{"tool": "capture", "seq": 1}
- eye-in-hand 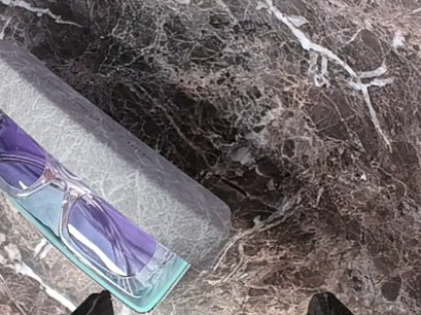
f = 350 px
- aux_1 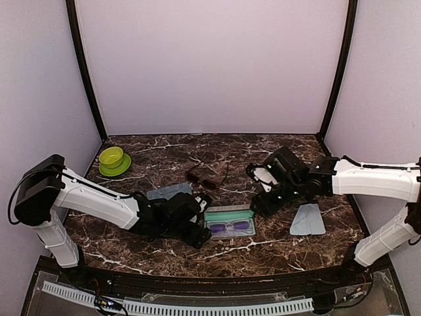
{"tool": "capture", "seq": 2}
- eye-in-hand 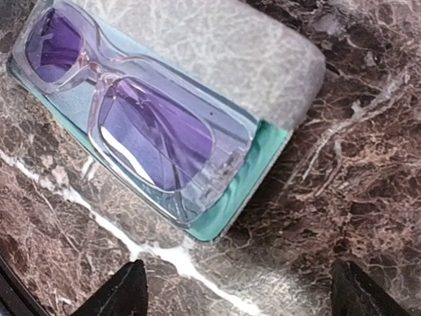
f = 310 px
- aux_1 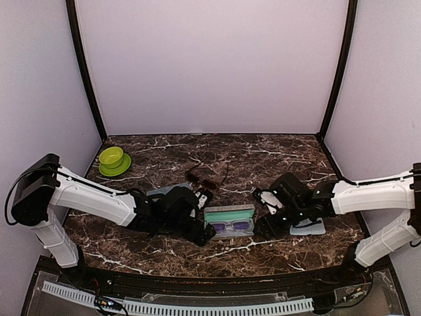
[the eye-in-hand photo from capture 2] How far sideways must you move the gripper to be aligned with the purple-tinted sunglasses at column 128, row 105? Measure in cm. left by 4.2
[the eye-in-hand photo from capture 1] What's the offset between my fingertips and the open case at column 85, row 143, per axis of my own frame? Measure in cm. left by 4.6, up by 3.0, forward by 4.9
